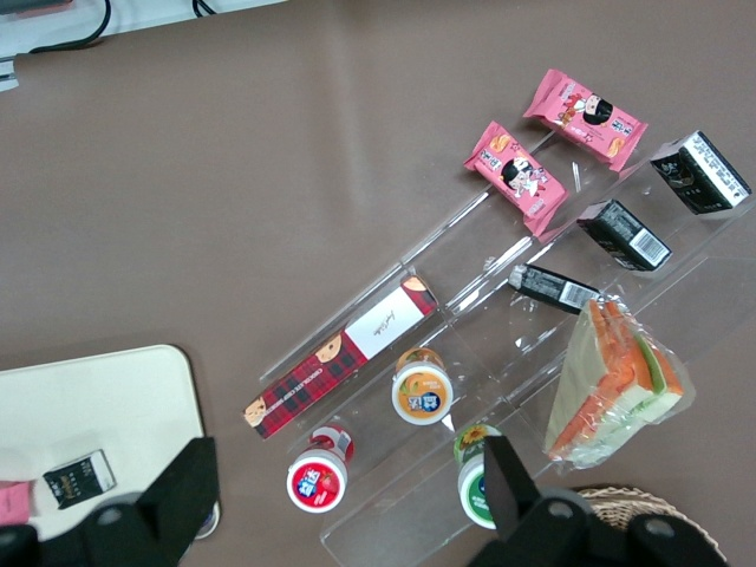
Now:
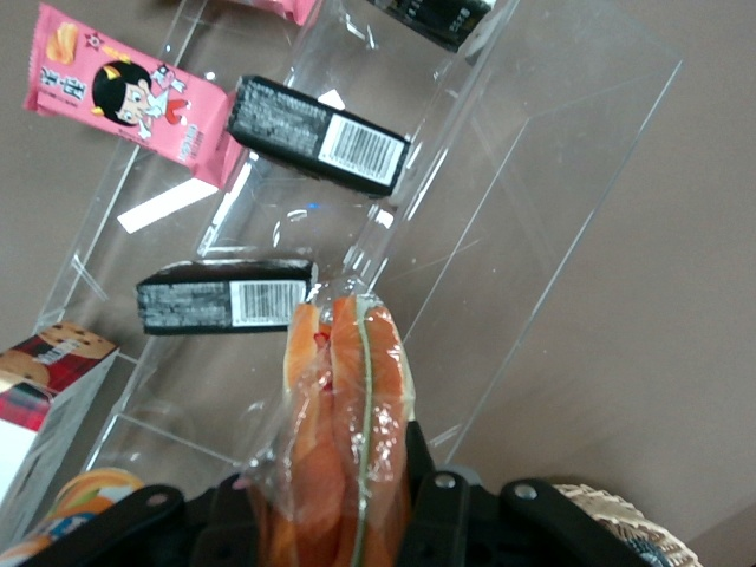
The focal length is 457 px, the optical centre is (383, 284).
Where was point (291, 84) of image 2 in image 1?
[580, 191]
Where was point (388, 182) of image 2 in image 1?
[654, 265]
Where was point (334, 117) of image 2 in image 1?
[643, 229]
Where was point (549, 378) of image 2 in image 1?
[661, 420]
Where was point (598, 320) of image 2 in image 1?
[707, 396]
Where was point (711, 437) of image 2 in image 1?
out of view
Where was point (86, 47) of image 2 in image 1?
[510, 148]
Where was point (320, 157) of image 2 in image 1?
[630, 243]
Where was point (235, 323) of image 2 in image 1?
[560, 300]
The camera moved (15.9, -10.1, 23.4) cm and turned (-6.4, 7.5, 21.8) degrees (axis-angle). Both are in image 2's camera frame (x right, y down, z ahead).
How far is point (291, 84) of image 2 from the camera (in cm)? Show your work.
In image 1: (580, 191)
Lens distortion: small
Without the rotation = (580, 191) rotated by (6.4, -7.5, -21.8) degrees = (463, 86)
Shift in x = 463 - 291 = 172 px
Pixels from centre = 463 - 383 = 80 px
Depth = (focal length * move right - pixels from centre * move ahead) / shift = (457 * 15.9 - 80 * 23.4) / 172 = (7266.3 - 1872) / 172 = 5394.3 / 172 = 31.4 cm
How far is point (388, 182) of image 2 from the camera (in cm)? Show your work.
In image 1: (654, 265)
Lens distortion: small
Without the rotation = (654, 265) rotated by (6.4, -7.5, -21.8) degrees = (551, 133)
Shift in x = 551 - 388 = 163 px
Pixels from centre = 551 - 383 = 168 px
Depth = (focal length * move right - pixels from centre * move ahead) / shift = (457 * 15.9 - 168 * 23.4) / 163 = (7266.3 - 3931.2) / 163 = 3335.1 / 163 = 20.5 cm
